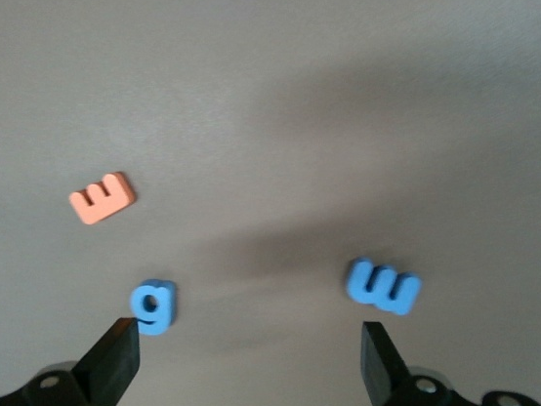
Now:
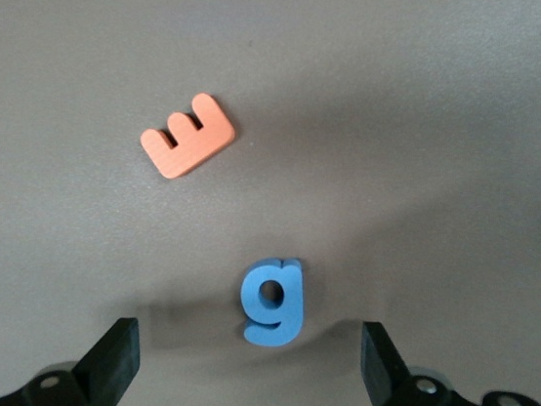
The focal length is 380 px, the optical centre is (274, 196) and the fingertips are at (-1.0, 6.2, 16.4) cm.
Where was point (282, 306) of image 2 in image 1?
[157, 311]
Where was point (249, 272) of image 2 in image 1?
[135, 289]
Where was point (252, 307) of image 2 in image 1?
[137, 311]
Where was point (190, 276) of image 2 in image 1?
[101, 290]
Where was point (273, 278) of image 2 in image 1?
[151, 293]
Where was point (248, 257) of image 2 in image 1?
[138, 277]
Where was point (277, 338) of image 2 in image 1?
[155, 330]
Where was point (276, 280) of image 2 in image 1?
[153, 295]
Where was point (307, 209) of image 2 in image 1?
[179, 249]
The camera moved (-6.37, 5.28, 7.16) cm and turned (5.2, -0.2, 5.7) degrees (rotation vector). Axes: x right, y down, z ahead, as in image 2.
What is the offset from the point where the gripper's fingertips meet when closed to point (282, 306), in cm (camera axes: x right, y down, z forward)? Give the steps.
In image 1: (157, 311)
Lens distortion: small
With the camera's turn undone = (157, 311) rotated by (-5.2, 0.2, -5.7) degrees = (169, 361)
Parallax in x = 169 - 282 = -113 px
Pixels from centre = 169 - 274 = -105 px
Depth = (focal length * move right - pixels from centre * move ahead) / parallax = (380 * (-6.37) - (-105) * 7.16) / (-113) = (-2420.6 - (-751.8)) / (-113) = -1668.8 / (-113) = 14.8 cm
Right of the camera = (x - centre x) * depth / focal length = (282 - 274) * 14.8 / 380 = 0.3 cm
Down from the camera = (y - centre y) * depth / focal length = (306 - 196) * 14.8 / 380 = 4.3 cm
From the fingertips = (right, down, depth) - fingertips = (0.3, 4.3, 14.8) - (-1.0, 6.2, 16.4) = (1.3, -1.9, -1.6) cm
If I closed now, would that point be between the fingertips? no
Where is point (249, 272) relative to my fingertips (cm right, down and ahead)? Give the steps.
In image 1: (135, 289)
Lens distortion: small
With the camera's turn undone = (135, 289) rotated by (-5.2, 0.2, -5.7) degrees = (144, 340)
Parallax in x = 144 - 249 = -105 px
Pixels from centre = 144 - 274 = -130 px
Depth = (focal length * move right - pixels from centre * move ahead) / parallax = (380 * (-6.37) - (-130) * 7.16) / (-105) = (-2420.6 - (-930.8)) / (-105) = -1489.8 / (-105) = 14.2 cm
Right of the camera = (x - centre x) * depth / focal length = (249 - 274) * 14.2 / 380 = -0.9 cm
Down from the camera = (y - centre y) * depth / focal length = (272 - 196) * 14.2 / 380 = 2.8 cm
From the fingertips = (right, down, depth) - fingertips = (-0.9, 2.8, 14.2) - (-1.0, 6.2, 16.4) = (0.1, -3.4, -2.2) cm
If I closed now, would that point be between the fingertips? no
